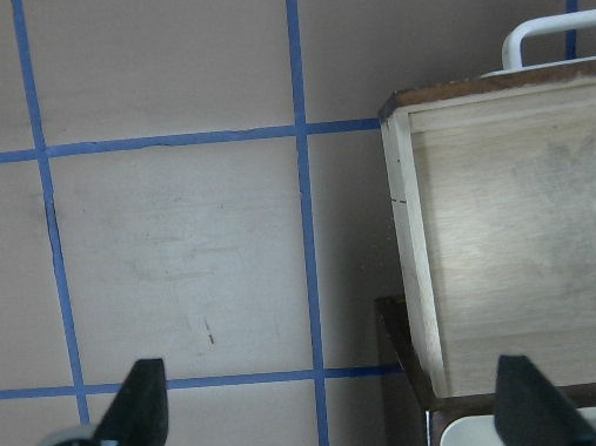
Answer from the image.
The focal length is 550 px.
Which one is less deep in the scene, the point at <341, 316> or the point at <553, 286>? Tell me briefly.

Looks like the point at <553, 286>.

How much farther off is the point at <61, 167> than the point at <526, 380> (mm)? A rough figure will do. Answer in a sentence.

Depth difference is 377 millimeters.

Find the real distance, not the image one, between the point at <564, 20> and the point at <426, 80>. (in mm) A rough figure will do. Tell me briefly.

154 millimeters or so.

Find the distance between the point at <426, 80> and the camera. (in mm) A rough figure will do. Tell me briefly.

488 millimeters, roughly.

